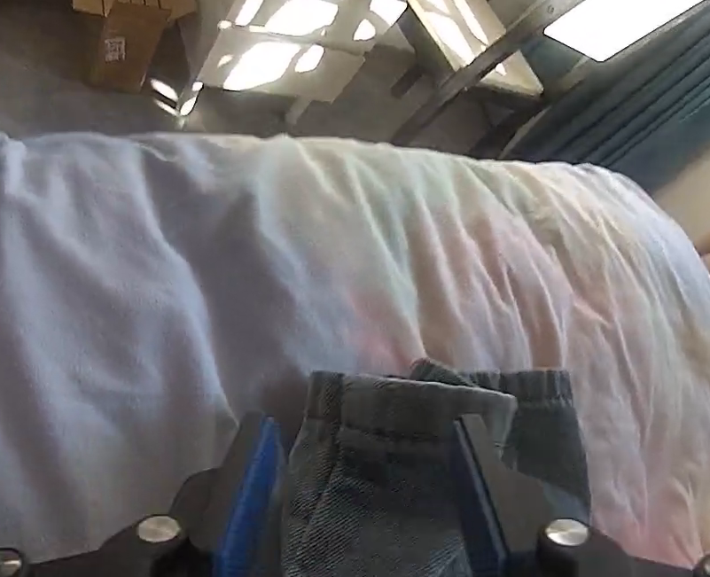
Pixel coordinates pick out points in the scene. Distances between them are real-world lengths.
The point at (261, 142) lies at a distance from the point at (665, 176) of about 159 cm.
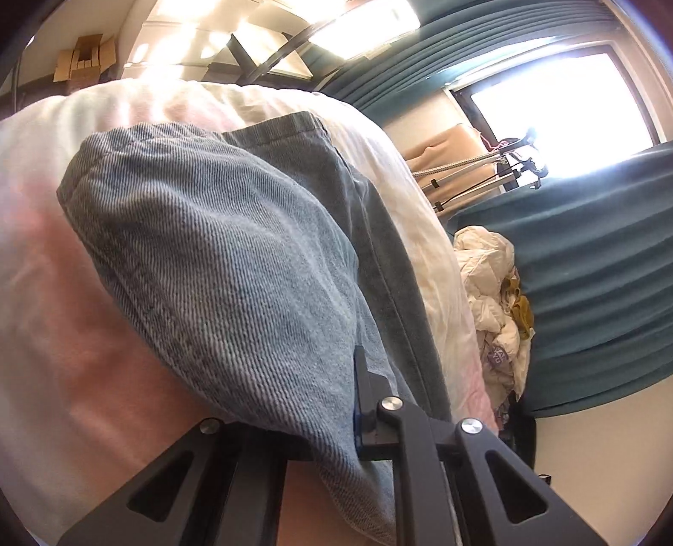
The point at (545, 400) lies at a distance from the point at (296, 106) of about 228 cm.
